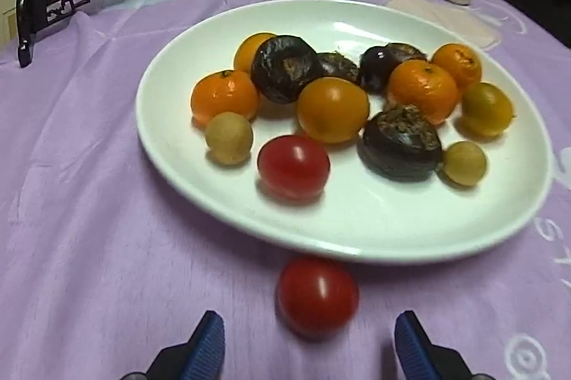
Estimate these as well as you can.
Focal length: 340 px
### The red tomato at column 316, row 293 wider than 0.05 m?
No

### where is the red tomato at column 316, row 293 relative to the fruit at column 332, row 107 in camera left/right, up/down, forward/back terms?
0.009 m left / 0.082 m down / 0.045 m back

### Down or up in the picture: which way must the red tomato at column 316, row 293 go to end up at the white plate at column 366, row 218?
Up

